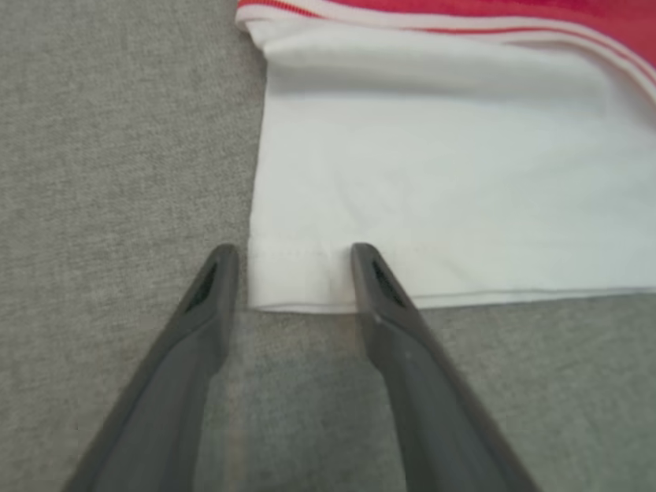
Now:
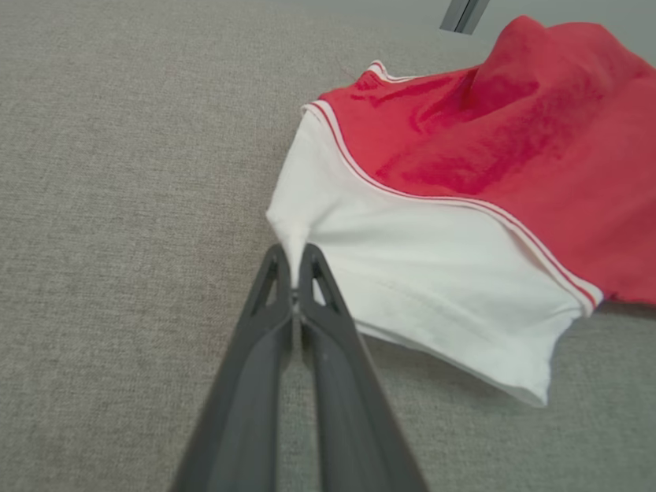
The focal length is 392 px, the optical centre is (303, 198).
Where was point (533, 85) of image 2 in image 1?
out of view
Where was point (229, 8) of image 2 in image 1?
out of view
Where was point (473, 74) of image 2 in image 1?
out of view
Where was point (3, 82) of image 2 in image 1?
out of view
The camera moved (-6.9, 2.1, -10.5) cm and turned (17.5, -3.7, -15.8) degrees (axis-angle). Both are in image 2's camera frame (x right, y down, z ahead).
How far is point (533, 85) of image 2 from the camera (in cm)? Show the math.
Same point in image 1: out of view, so can't triangulate
Depth ≈ 20.7 cm
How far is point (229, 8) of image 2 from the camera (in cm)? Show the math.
Same point in image 1: out of view, so can't triangulate
Depth ≈ 34.6 cm
